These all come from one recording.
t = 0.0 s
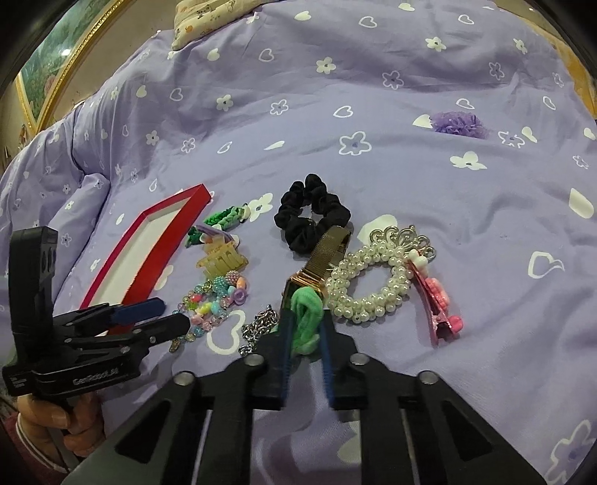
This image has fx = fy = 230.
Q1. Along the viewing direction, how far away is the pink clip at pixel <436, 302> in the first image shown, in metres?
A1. 0.108

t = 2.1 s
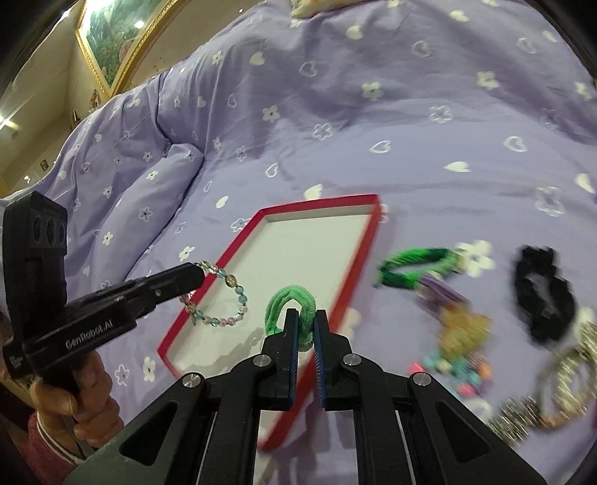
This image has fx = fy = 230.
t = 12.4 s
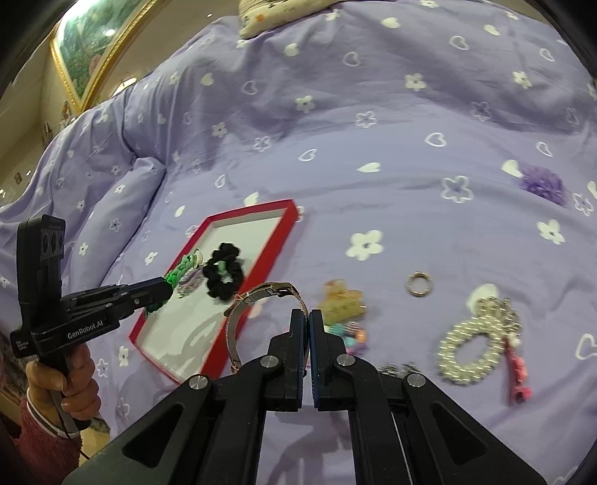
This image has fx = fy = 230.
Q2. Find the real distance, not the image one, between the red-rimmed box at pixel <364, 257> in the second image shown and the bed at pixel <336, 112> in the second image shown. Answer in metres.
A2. 0.344

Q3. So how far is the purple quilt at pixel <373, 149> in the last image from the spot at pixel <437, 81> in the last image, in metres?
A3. 0.215

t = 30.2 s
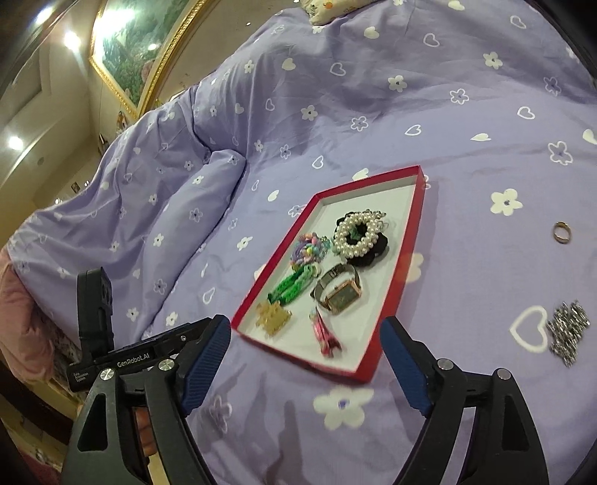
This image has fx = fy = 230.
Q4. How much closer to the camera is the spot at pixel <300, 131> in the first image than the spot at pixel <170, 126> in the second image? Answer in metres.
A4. 0.302

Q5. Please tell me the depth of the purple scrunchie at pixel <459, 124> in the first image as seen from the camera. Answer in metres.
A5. 0.202

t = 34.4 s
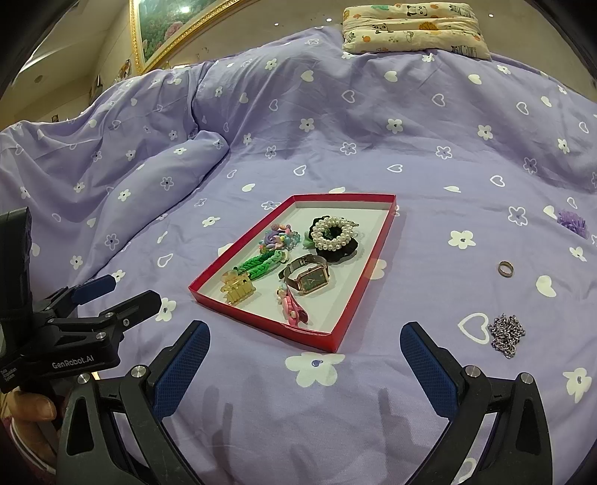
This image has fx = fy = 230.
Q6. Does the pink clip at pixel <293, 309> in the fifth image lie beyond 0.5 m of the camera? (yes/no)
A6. no

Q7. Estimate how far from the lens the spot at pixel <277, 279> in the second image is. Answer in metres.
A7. 0.280

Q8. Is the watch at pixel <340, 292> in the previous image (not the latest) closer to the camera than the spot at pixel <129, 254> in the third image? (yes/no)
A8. yes

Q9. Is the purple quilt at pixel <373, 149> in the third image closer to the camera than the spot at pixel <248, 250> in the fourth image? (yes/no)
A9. yes

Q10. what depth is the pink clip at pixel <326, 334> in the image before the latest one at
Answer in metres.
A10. 0.203

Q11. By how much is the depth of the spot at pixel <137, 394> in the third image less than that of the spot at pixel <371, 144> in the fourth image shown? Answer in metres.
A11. 0.222

